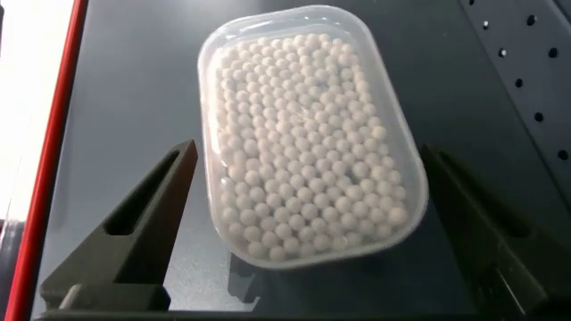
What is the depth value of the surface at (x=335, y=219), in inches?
~3 in.
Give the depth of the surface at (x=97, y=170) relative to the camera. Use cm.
~17 cm.
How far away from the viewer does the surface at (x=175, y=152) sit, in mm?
~110 mm.
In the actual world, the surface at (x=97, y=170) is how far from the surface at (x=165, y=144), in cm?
~4 cm.
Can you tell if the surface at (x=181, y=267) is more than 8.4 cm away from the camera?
Yes.
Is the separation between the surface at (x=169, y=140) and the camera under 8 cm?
No.
